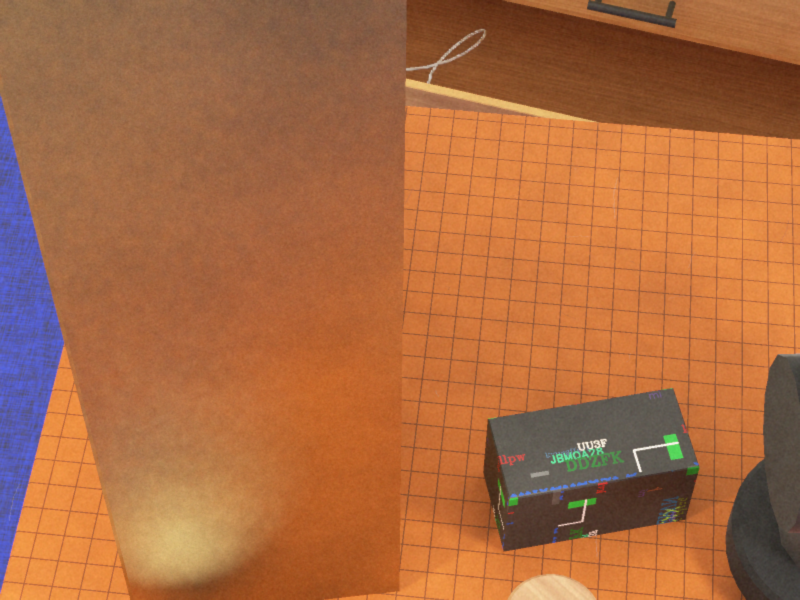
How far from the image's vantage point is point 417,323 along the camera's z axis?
1.365 metres

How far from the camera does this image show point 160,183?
860 millimetres

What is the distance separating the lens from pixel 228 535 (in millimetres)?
1146

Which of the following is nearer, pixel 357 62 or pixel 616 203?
pixel 357 62

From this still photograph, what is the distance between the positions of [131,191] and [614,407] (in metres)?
0.477

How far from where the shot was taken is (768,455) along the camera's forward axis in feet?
3.851

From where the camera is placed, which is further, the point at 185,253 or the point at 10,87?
the point at 185,253

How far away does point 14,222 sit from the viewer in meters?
2.445

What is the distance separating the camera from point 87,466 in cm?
129.4

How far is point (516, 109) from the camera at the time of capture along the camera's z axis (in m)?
2.111

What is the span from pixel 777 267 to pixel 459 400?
0.884 ft

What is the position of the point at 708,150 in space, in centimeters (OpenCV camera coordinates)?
(24.3, -11.8, 146.1)

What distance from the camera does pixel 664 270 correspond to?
139.4cm

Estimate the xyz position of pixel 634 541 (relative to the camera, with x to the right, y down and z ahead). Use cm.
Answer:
(16.0, 16.4, 126.2)

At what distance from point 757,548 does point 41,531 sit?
18.97 inches

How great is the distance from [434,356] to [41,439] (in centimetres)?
28.7

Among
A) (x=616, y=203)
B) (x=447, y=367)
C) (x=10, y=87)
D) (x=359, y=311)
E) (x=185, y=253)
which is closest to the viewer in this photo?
(x=10, y=87)
